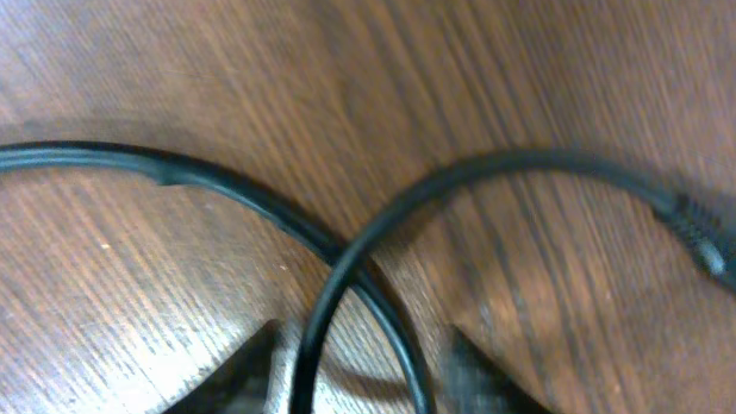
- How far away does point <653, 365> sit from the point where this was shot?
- 0.117 m.
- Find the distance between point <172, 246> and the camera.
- 0.092 m.
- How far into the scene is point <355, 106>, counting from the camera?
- 0.090 m.
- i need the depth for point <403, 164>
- 0.094 m.
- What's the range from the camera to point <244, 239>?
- 0.093 m.
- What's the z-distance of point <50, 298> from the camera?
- 0.091 m.
